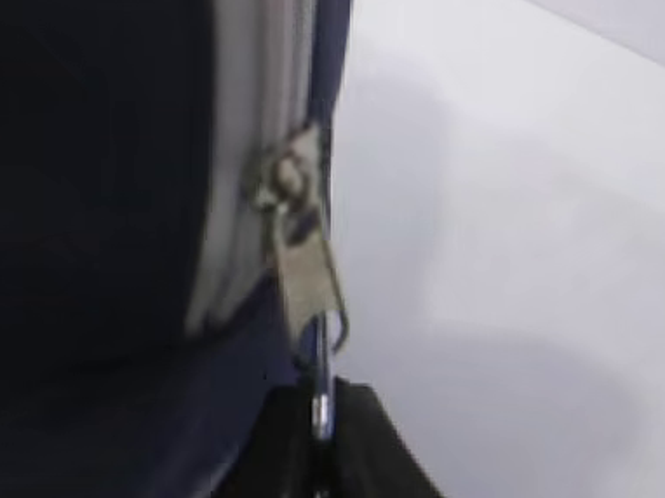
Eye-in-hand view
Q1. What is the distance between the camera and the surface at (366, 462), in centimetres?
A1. 9.3

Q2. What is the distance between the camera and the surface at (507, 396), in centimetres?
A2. 24.9

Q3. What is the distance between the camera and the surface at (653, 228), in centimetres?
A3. 31.3

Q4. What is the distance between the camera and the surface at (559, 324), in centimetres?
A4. 27.2

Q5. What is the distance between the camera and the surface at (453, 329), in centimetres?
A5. 26.5

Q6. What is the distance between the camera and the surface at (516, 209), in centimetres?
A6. 31.0

